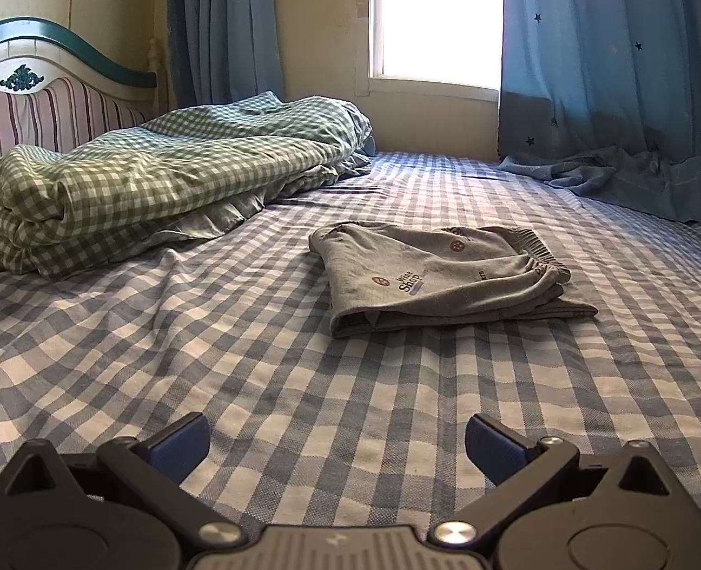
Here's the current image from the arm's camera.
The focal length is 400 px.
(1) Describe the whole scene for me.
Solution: A gripper is held over a bed covered with a checked sheet, with a grey garment with printed designs lying in front of it. A green and white checked quilt is bunched up on the left near the headboard. Behind the bed are blue curtains and a bright window.
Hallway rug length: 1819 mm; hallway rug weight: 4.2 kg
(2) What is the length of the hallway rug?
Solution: 1819 mm
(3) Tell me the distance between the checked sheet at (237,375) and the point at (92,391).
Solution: approx 11.5cm
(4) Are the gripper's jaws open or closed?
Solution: The gripper's jaws are open.
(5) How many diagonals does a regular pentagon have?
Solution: A regular pentagon has five diagonals.
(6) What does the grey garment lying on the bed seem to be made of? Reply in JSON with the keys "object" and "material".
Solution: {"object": "grey garment", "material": "soft fabric"}
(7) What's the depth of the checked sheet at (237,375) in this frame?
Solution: About 27.5cm.
